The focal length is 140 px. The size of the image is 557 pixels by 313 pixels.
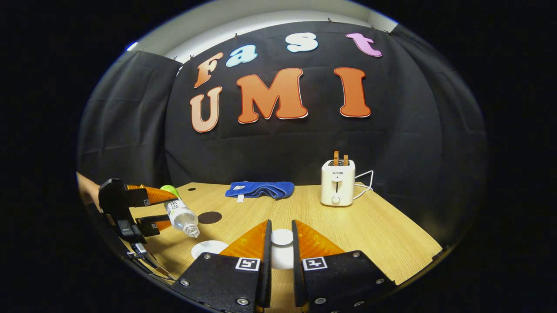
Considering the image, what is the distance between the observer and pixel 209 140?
2.591 feet

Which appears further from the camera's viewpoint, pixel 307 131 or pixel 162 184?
pixel 162 184

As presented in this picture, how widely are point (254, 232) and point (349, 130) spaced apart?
23.67 inches

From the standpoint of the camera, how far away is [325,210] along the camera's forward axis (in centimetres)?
43.0

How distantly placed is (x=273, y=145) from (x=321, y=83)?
43.1cm

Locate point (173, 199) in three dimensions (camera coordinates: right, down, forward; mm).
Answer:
(-245, 104, 239)

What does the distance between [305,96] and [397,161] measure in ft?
1.835

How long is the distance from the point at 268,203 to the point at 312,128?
1.394ft

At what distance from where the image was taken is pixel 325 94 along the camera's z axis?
1.820ft

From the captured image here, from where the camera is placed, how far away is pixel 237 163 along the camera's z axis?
780mm

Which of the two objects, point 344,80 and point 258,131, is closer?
point 344,80

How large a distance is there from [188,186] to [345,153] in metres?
1.018

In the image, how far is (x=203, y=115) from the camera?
2.527 ft

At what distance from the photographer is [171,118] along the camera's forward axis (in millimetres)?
867

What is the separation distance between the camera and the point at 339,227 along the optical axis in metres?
0.316

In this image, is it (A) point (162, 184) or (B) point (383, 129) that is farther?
(A) point (162, 184)

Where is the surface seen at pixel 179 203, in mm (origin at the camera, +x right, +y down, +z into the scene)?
(-217, 105, 229)

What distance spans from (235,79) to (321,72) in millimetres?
494

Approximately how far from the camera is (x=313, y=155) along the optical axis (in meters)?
0.647

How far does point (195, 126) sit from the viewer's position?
80.2cm

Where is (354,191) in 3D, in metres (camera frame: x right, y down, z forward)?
(0.324, 0.153, 0.525)
